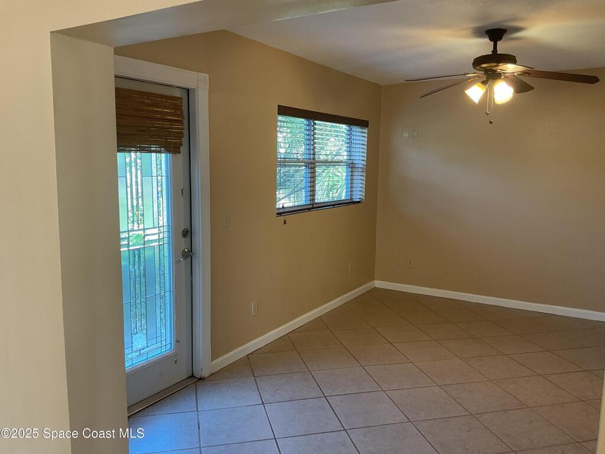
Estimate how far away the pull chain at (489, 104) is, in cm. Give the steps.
Opposite edges: (489, 84), (489, 123)
Actual span: about 27.1 cm
Span in the image = 123 - 84 = 39 px
Focal length: about 510 px
Depth = focal length * actual span / span in the image = 510 * 27.1 / 39 = 354.4 cm
